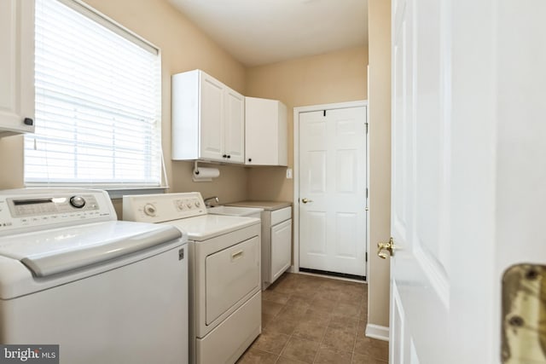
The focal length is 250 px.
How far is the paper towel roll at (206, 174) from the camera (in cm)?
249.2
